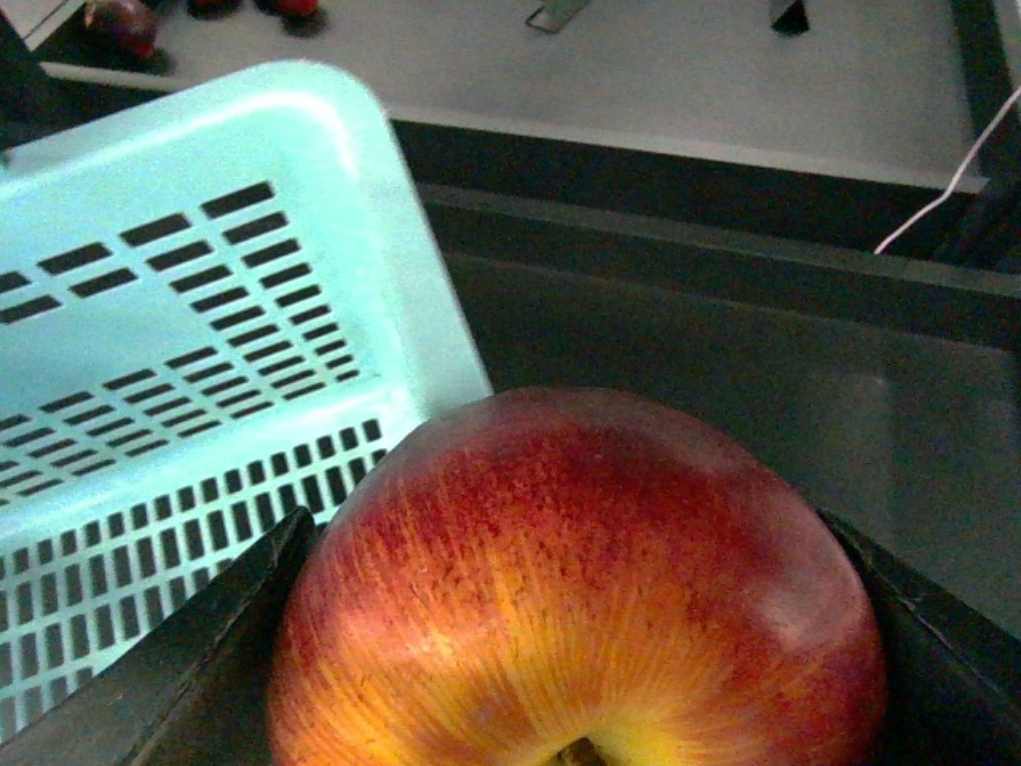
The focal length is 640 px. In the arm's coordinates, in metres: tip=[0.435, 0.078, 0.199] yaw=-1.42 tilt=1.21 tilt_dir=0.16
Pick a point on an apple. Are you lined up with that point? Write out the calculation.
Apple: pixel (575, 592)
Going straight down, the gripper lands at: (560, 533)
Offset right in the picture ≈ -0.001 m
Offset up in the picture ≈ -0.022 m
Picture right, in the arm's axes = (cos(yaw), sin(yaw)) = (cos(-1.42), sin(-1.42)) = (0.150, -0.989)
Picture up, in the arm's axes = (-sin(yaw), cos(yaw)) = (0.989, 0.150)
Move = offset right × picture right + offset up × picture up = -0.001 × (0.150, -0.989) + (-0.022) × (0.989, 0.150) = (-0.022, -0.002) m
Goal = tip + move = (0.435, 0.078) + (-0.022, -0.002) = (0.413, 0.076) m
Length of the move = √((-0.022)² + (-0.002)²) = 0.022 m
Lined up (within 0.02 m)? 0.022 ≥ 0.02, so no
